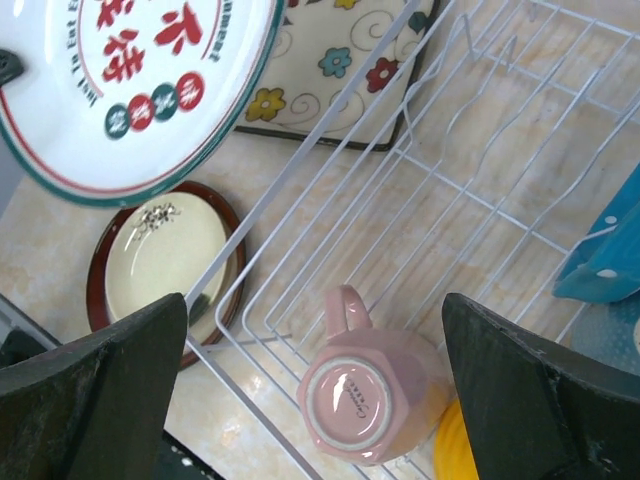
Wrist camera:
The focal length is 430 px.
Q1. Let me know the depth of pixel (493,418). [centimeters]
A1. 10.5cm

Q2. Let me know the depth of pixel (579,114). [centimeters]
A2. 34.8cm

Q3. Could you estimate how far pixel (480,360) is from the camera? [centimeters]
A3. 11.4cm

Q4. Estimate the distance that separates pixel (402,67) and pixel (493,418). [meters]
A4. 0.340m

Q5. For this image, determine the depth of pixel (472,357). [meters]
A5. 0.119m

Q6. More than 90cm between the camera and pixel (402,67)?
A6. no

